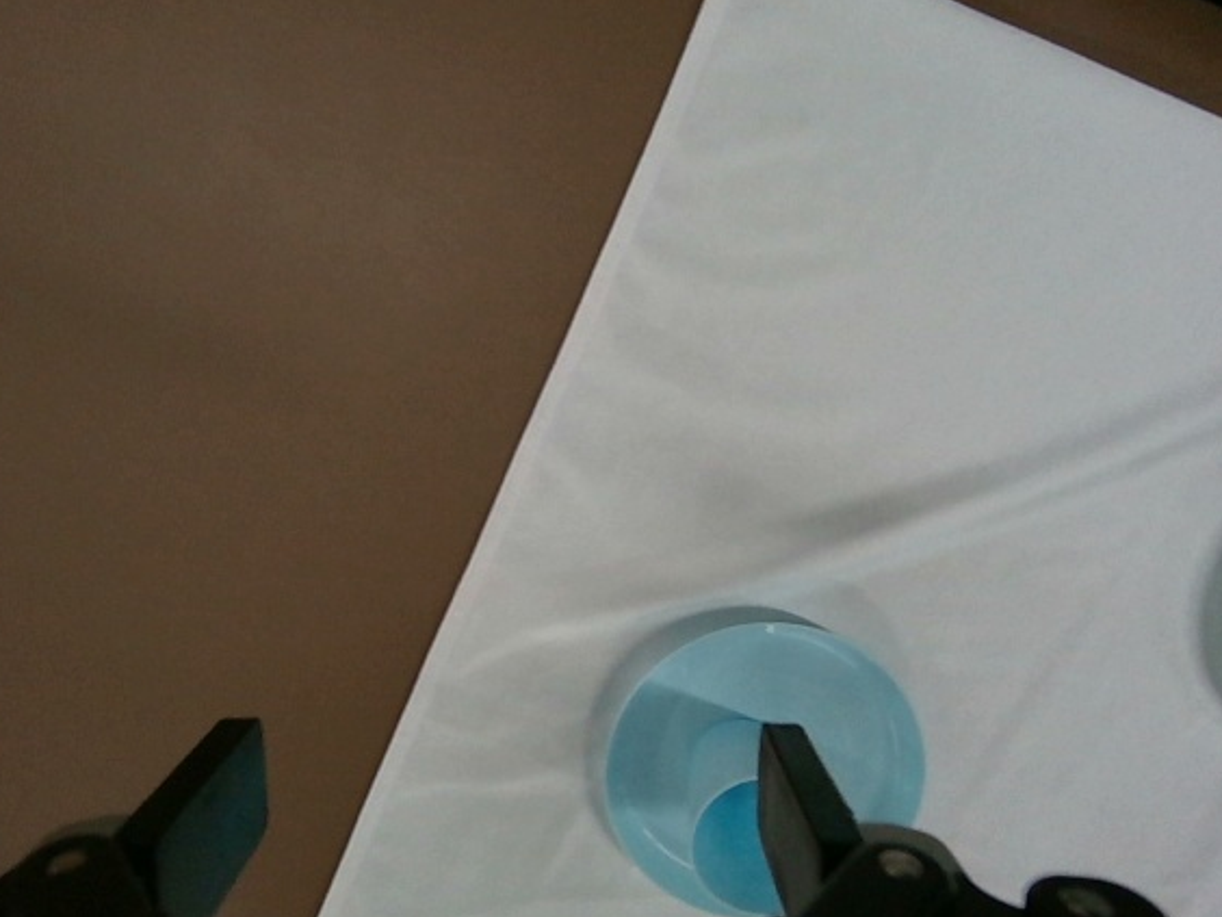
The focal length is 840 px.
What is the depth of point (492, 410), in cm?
46.9
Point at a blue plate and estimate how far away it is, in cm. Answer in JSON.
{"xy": [731, 681], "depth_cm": 48.2}
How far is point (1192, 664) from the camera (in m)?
0.483
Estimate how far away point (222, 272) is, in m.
0.460
